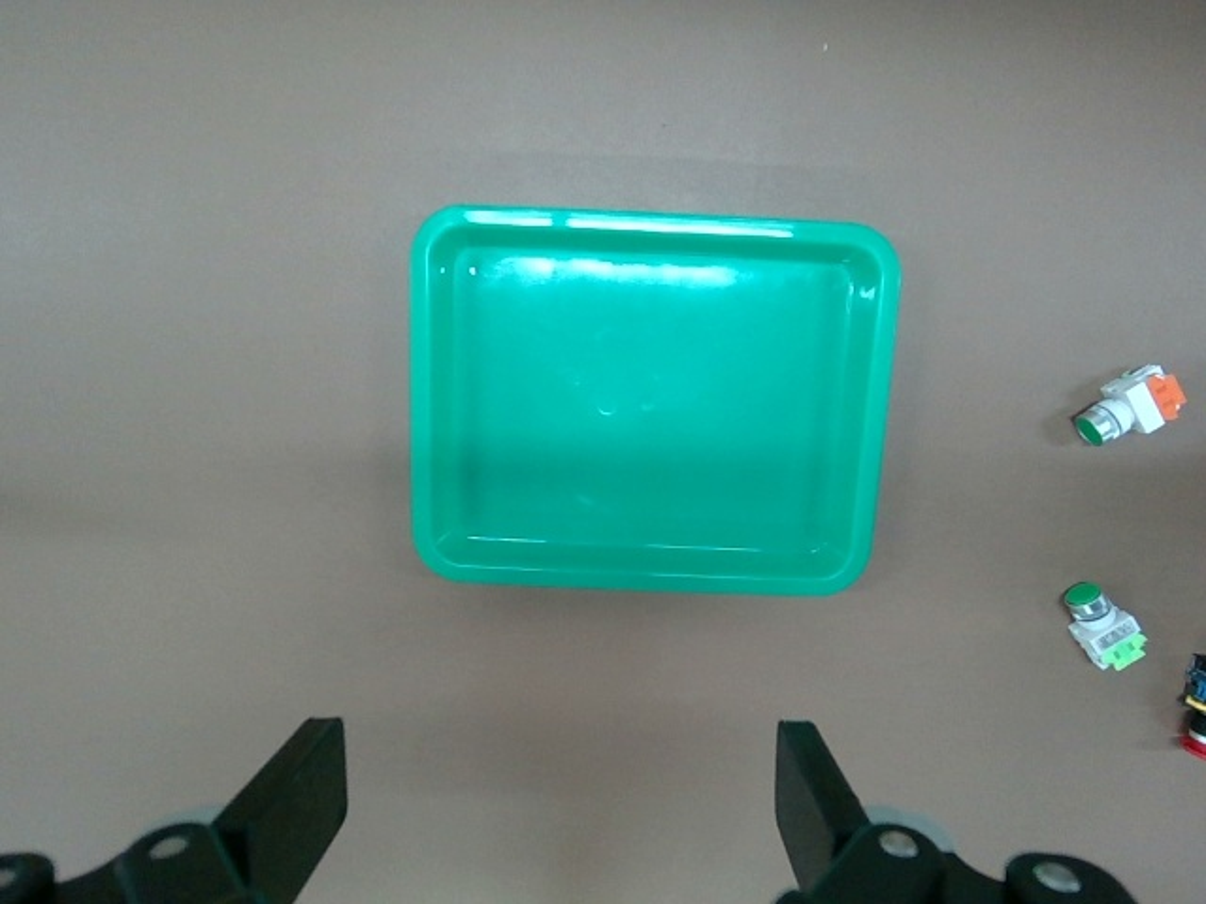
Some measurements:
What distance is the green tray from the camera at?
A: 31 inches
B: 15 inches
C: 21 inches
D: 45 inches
C
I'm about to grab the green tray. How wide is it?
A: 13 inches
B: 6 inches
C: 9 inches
A
